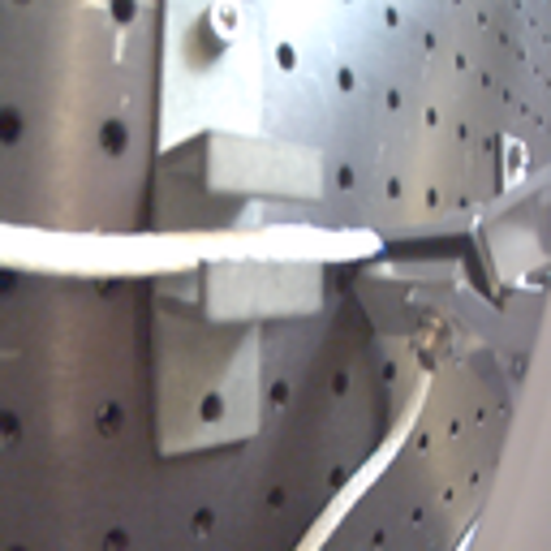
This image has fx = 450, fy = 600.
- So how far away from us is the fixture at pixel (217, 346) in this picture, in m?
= 0.111
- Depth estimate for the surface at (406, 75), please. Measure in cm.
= 16.1
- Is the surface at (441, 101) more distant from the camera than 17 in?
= No.
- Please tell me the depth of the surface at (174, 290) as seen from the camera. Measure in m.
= 0.100
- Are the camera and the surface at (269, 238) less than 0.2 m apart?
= Yes.
